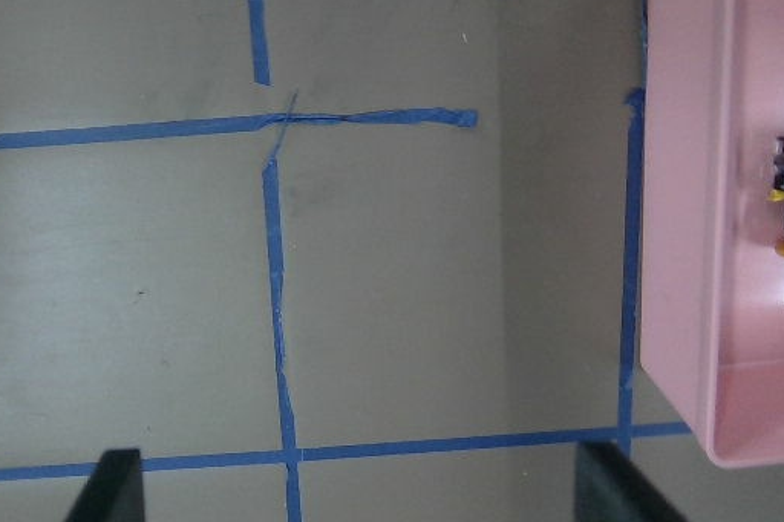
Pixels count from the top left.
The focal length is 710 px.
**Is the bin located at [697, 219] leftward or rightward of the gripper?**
Right.

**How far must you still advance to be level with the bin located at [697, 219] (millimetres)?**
233 millimetres.

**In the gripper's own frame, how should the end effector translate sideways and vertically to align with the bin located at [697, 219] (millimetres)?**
Right by 202 millimetres, up by 27 millimetres.

